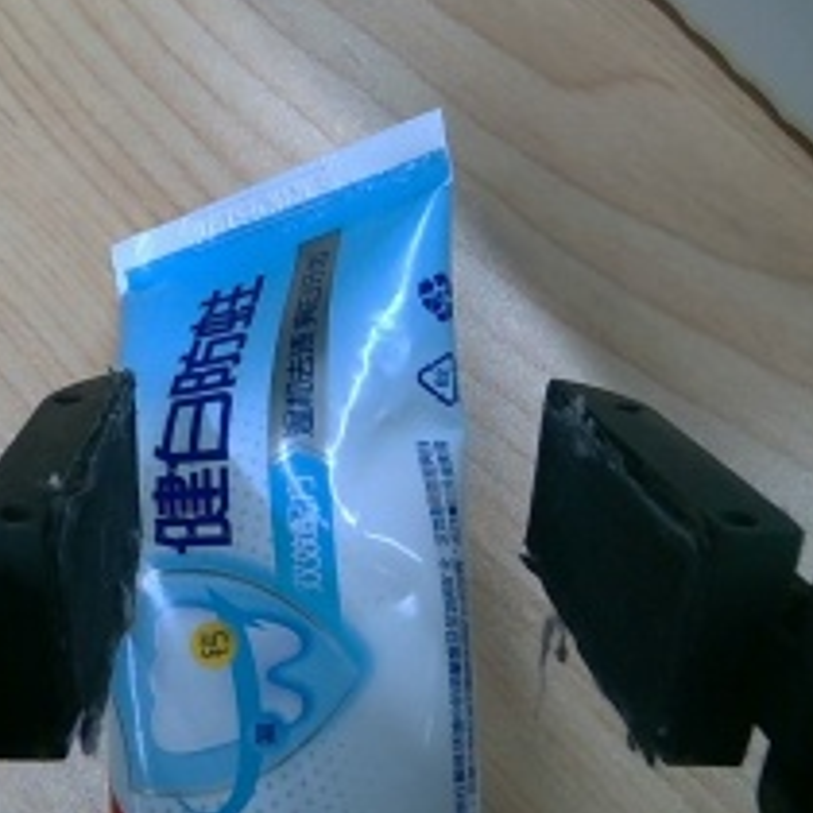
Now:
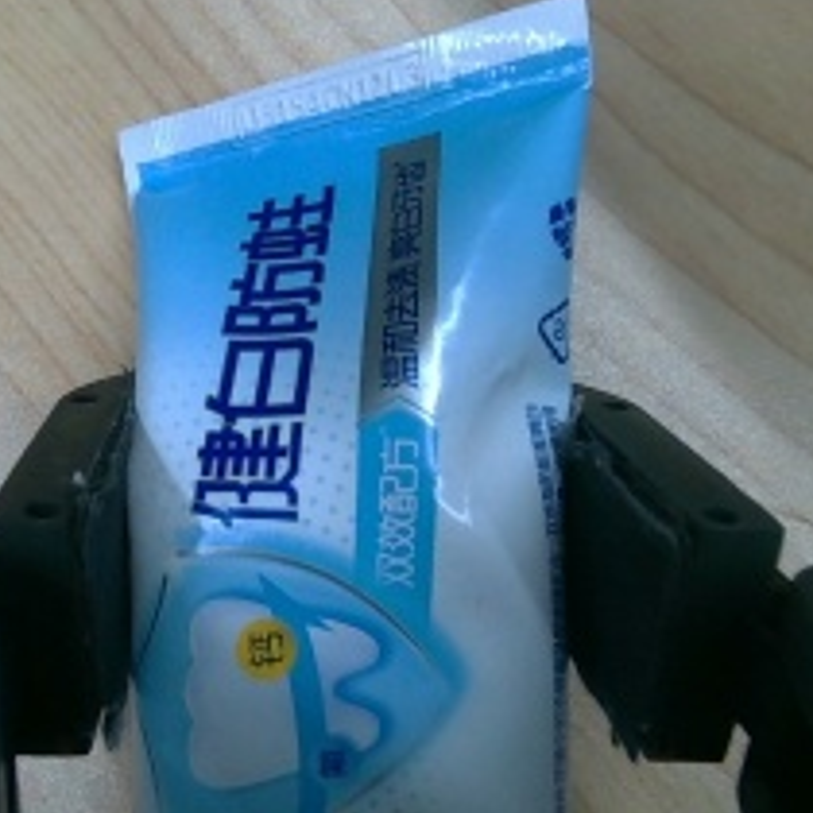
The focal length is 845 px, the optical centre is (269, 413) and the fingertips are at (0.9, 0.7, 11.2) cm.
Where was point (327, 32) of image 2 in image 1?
[264, 155]
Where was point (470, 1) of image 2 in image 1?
[379, 121]
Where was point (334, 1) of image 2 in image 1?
[269, 131]
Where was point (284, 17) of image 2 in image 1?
[229, 146]
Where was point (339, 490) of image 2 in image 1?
[258, 519]
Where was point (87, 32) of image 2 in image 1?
[70, 170]
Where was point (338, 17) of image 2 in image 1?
[272, 142]
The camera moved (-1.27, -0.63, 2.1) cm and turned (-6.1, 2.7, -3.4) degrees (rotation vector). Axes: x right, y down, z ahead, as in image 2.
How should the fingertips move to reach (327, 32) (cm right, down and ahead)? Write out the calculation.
Same point in image 1: (264, 155)
Lens distortion: small
With the camera's turn undone = (264, 155) rotated by (6.1, -2.7, 3.4) degrees = (242, 52)
Disparity in x = 242 - 327 = -85 px
Pixels from centre = 242 - 269 = -27 px
Depth = (focal length * move right - pixels from centre * move ahead) / disparity = (845 * (-1.27) - (-27) * 2.1) / (-85) = (-1073.15 - (-56.7)) / (-85) = -1016.45 / (-85) = 12.0 cm
Right of the camera = (x - centre x) * depth / focal length = (327 - 269) * 12.0 / 845 = 0.8 cm
Down from the camera = (y - centre y) * depth / focal length = (32 - 413) * 12.0 / 845 = -5.4 cm
From the fingertips = (right, down, depth) - fingertips = (0.8, -5.4, 12.0) - (0.9, 0.7, 11.2) = (-0.1, -6.1, 0.8) cm
If I closed now, would that point be between the fingertips? no
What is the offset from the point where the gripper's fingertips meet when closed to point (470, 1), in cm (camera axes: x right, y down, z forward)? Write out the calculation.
Same point in image 1: (379, 121)
Lens distortion: small
With the camera's turn undone = (379, 121) rotated by (6.1, -2.7, 3.4) degrees = (363, 24)
Disparity in x = 363 - 470 = -107 px
Pixels from centre = 363 - 269 = 94 px
Depth = (focal length * move right - pixels from centre * move ahead) / disparity = (845 * (-1.27) - 94 * 2.1) / (-107) = (-1073.15 - 197.4) / (-107) = -1270.55 / (-107) = 11.9 cm
Right of the camera = (x - centre x) * depth / focal length = (470 - 269) * 11.9 / 845 = 2.8 cm
Down from the camera = (y - centre y) * depth / focal length = (1 - 413) * 11.9 / 845 = -5.8 cm
From the fingertips = (right, down, depth) - fingertips = (2.8, -5.8, 11.9) - (0.9, 0.7, 11.2) = (1.9, -6.5, 0.7) cm
If I closed now, would that point be between the fingertips? no
